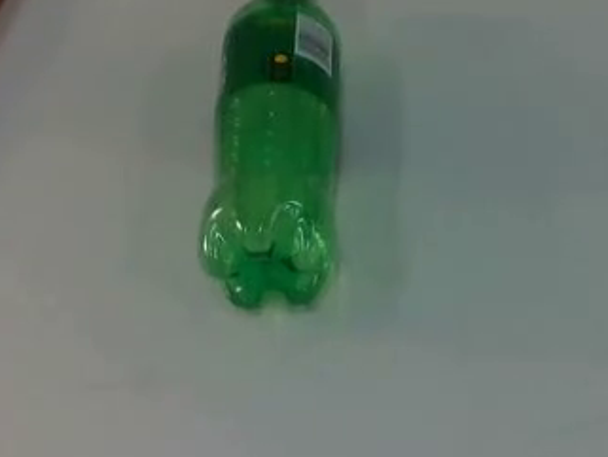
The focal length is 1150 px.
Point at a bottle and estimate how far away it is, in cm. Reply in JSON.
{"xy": [269, 222], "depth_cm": 50.3}
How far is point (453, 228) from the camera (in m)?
0.565
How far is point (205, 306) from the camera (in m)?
0.537
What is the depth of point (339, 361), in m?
0.514
